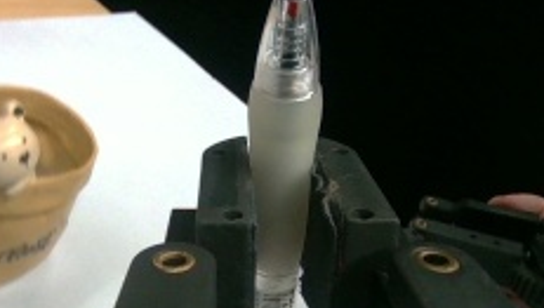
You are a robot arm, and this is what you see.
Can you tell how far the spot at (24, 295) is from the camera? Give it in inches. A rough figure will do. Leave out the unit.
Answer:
10
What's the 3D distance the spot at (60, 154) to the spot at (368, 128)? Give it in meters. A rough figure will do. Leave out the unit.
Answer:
0.97
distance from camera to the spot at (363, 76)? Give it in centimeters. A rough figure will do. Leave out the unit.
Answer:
115
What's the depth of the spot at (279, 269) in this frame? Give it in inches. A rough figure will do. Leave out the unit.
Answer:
4
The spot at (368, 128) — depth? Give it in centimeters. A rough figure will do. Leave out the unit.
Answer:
118
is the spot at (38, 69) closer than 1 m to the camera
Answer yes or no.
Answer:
yes
